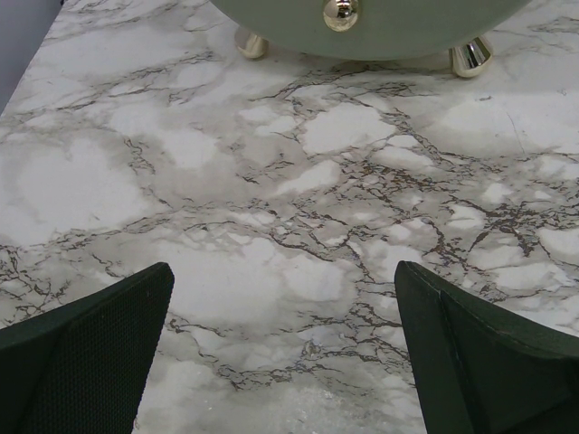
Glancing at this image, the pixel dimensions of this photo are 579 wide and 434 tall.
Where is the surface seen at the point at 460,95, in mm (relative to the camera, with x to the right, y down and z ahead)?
(111, -79, 251)

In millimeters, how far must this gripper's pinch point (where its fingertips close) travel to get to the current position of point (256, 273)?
63

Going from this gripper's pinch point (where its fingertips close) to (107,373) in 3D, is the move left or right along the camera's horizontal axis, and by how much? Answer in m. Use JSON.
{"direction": "left", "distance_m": 0.044}

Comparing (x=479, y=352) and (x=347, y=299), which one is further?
(x=347, y=299)

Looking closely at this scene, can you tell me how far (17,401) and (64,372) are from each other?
1.4cm

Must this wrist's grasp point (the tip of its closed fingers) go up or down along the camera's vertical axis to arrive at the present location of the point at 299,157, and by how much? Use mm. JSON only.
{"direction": "up", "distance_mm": 57}

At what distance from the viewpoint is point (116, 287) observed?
115 mm

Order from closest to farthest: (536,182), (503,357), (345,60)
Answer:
1. (503,357)
2. (536,182)
3. (345,60)

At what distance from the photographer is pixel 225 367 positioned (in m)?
0.187

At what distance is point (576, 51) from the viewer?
10.03 inches

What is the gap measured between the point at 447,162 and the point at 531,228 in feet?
0.189

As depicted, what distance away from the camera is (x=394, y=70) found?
0.271 m

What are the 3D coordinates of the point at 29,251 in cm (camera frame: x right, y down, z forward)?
(-15.7, 2.1, 23.9)

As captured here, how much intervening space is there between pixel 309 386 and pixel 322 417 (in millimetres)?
14

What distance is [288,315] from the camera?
0.195m

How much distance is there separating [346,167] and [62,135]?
0.678 feet

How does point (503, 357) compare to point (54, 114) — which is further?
point (54, 114)

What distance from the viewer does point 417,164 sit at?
0.751 feet

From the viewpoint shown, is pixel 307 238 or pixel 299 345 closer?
pixel 299 345

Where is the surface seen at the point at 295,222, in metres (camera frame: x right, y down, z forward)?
(0.004, 0.003, 0.221)

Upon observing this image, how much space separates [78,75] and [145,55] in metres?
0.056

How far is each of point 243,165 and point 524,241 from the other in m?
0.164

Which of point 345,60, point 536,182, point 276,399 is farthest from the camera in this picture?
point 345,60

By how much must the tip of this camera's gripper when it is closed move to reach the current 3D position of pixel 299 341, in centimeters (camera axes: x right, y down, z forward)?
(0.8, 3.9, 3.9)

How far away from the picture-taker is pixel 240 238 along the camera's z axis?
0.222 meters

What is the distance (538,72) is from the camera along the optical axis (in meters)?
0.250

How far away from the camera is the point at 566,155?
0.217 m
